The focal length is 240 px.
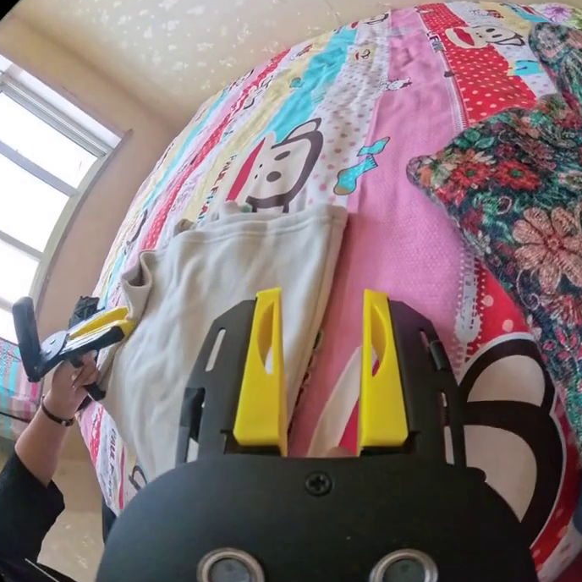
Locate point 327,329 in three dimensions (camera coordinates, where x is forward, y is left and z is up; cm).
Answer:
(17.5, -2.7, -2.9)

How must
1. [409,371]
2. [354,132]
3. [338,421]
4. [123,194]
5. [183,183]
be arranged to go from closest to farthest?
[409,371]
[338,421]
[354,132]
[183,183]
[123,194]

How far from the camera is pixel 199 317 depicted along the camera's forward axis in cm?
23.4

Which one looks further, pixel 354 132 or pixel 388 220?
pixel 354 132

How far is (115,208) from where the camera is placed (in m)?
1.15

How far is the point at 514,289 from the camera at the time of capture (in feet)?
0.24

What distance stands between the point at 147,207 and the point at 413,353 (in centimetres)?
87.7

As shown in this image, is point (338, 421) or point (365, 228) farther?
point (365, 228)

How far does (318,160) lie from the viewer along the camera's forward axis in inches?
9.68

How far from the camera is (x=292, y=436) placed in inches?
6.27

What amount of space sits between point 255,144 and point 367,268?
31.9 centimetres

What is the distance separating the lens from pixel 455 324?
115 mm

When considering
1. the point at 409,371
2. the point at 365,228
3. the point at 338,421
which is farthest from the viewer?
the point at 365,228

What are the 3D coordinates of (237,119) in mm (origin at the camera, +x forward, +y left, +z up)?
(526, 150, 444)

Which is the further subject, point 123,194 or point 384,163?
point 123,194

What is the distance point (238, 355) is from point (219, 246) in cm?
19.2

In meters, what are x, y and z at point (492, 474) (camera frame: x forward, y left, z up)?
(0.070, -0.102, -0.095)

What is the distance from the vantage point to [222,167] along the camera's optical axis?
0.39m

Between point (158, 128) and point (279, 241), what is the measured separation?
171.2 centimetres

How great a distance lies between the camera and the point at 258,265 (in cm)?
21.7

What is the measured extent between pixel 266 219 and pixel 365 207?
0.325ft

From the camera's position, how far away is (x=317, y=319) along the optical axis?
174mm

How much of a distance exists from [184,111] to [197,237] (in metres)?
1.49
